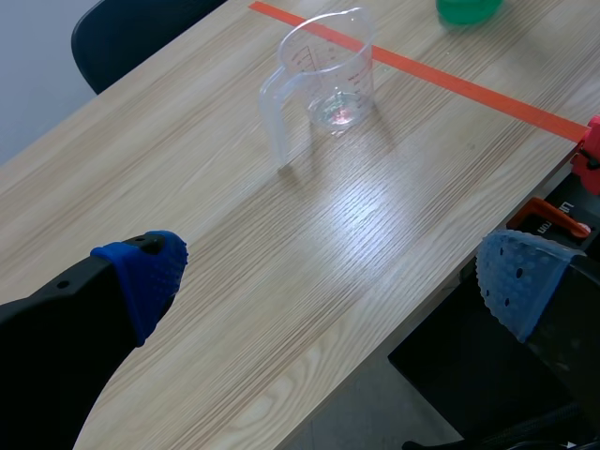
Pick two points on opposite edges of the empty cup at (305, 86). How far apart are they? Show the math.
Actual size ≈ 11.4 cm
Endpoints: (261, 112), (370, 50)
Apparent size = √((370 − 261)² + (112 − 50)²) = 125 px
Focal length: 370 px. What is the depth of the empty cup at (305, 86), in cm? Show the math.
Distance = focal length × actual size ÷ apparent size = 370 × 11.4 ÷ 125 = 33.7 cm
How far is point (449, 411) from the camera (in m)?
0.437
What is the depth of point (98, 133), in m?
0.533
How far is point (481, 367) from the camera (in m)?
0.447
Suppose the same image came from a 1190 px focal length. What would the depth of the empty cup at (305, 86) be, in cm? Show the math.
Distance = focal length × actual size ÷ apparent size = 1190 × 11.4 ÷ 125 = 108.5 cm
